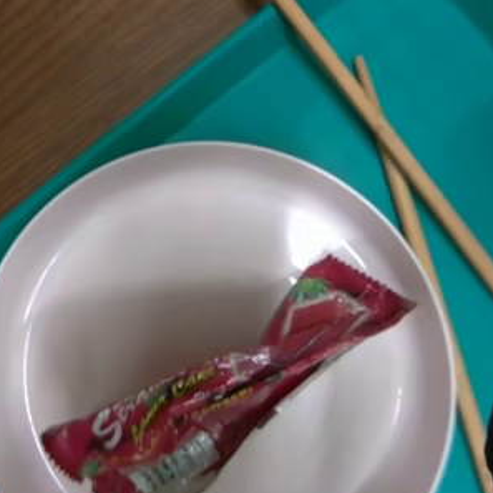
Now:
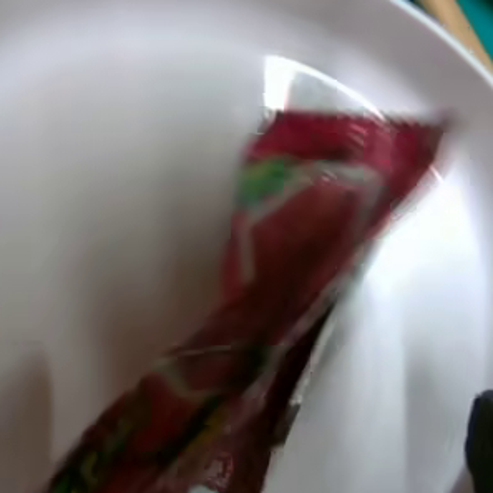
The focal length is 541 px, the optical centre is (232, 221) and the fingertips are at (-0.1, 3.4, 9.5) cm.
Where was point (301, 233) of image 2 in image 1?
[319, 322]
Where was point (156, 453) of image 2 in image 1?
[209, 396]
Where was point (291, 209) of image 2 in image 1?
[317, 309]
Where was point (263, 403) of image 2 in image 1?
[261, 402]
